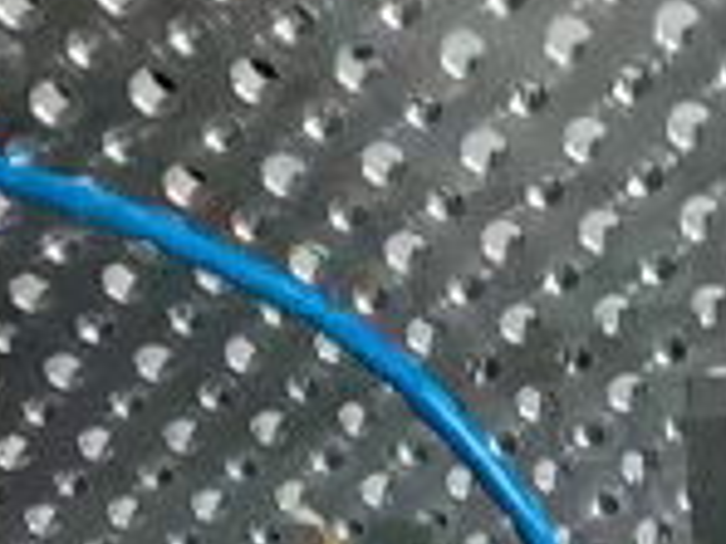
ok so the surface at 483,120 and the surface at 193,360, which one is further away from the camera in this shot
the surface at 193,360
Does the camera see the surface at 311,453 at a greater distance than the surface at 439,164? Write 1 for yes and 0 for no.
1
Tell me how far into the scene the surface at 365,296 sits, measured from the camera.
approx. 0.302 m
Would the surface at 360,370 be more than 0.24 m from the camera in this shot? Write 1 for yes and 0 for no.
1
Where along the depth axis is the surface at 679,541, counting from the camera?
approx. 0.317 m
